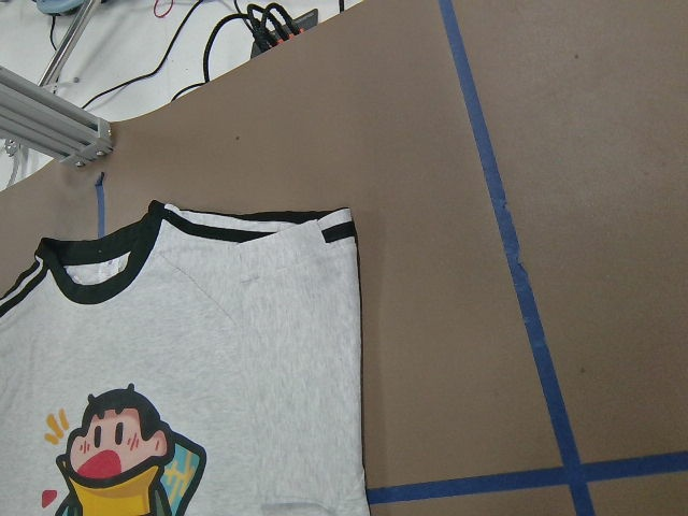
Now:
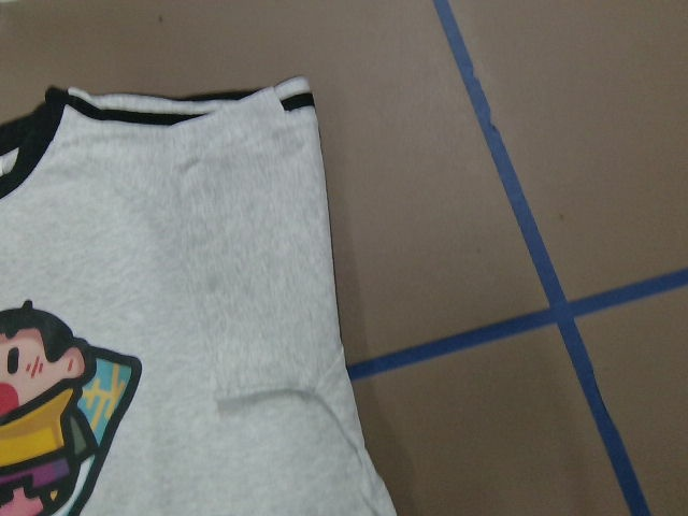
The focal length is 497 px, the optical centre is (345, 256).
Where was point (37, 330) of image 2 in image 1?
[136, 410]
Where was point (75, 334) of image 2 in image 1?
[162, 419]
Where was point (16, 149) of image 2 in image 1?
[128, 253]
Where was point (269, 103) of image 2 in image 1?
[313, 234]
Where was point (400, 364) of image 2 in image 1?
[414, 498]
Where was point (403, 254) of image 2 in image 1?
[425, 388]
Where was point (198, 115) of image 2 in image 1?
[260, 234]
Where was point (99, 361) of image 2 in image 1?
[177, 446]
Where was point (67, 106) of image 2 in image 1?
[163, 220]
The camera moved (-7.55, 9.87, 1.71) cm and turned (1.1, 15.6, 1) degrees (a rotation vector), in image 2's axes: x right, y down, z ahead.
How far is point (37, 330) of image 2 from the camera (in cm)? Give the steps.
In image 1: (136, 410)
Lens distortion: small
Corrected for the turn = (136, 410) rotated by (-1.1, -15.6, -1) degrees = (-48, 454)
Disparity in y = 454 − 330 = 124 px
Pixels from centre = 454 − 256 = 198 px
Depth = (focal length × move down − pixels from centre × move ahead) / disparity = (497 × 9.87 − 198 × 1.71) / 124 = (4905.39 − 338.58) / 124 = 4566.81 / 124 = 36.8 cm
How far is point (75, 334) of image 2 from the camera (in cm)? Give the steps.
In image 1: (162, 419)
Lens distortion: small
Corrected for the turn = (162, 419) rotated by (-1.1, -15.6, -1) degrees = (-12, 461)
Disparity in y = 461 − 334 = 127 px
Pixels from centre = 461 − 256 = 205 px
Depth = (focal length × move down − pixels from centre × move ahead) / disparity = (497 × 9.87 − 205 × 1.71) / 127 = (4905.39 − 350.55) / 127 = 4554.84 / 127 = 35.9 cm
